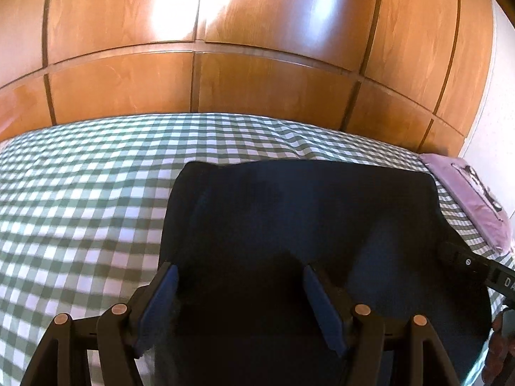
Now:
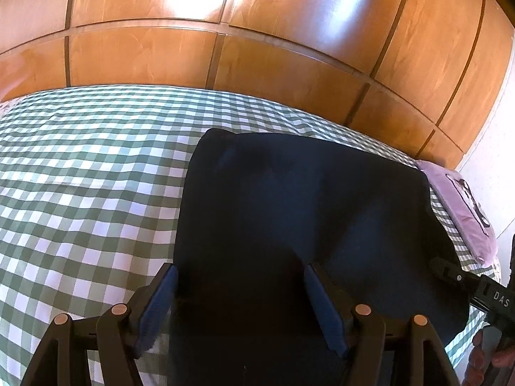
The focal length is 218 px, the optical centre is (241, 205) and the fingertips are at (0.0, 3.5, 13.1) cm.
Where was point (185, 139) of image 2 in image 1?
[167, 173]
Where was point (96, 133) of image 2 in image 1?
[77, 176]
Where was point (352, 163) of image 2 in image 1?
[351, 176]
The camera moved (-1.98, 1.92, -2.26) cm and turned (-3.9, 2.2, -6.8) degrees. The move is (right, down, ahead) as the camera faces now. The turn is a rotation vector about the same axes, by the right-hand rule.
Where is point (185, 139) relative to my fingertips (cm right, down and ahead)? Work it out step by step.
In image 1: (167, 173)
Lens distortion: small
Corrected for the turn = (167, 173) rotated by (3.9, -2.2, 6.8) degrees = (162, 148)
Disparity in x = 162 − 185 = -23 px
Pixels from centre = 162 − 241 = -79 px
Depth = (focal length × move right − pixels from centre × move ahead) ÷ disparity = (218 × (-1.98) − (-79) × (-2.26)) ÷ (-23) = (-431.64 − 178.54) ÷ (-23) = -610.18 ÷ (-23) = 26.5 cm
Right of the camera ≈ -7.3 cm
Down from the camera ≈ -8.6 cm
Offset = (right, down, depth) − fingertips = (-7.3, -8.6, 26.5) − (0.0, 3.5, 13.1) = (-7.3, -12.1, 13.4) cm
Is that point where the fingertips would close? no
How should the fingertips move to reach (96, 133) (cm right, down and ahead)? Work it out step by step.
In image 1: (77, 176)
Lens distortion: too large to triangulate
Depth ≈ 23.9 cm
Right of the camera ≈ -20.1 cm
Down from the camera ≈ -9.9 cm
Offset = (right, down, depth) − fingertips = (-20.1, -9.9, 23.9) − (0.0, 3.5, 13.1) = (-20.1, -13.4, 10.8) cm
Is that point where the fingertips would close? no
